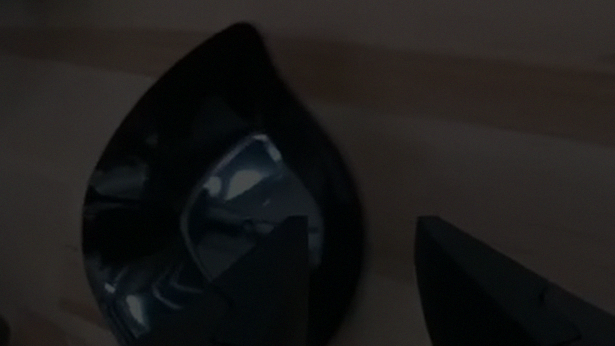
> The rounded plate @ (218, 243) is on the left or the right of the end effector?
Left.
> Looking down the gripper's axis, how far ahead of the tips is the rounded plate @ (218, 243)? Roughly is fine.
3 cm.
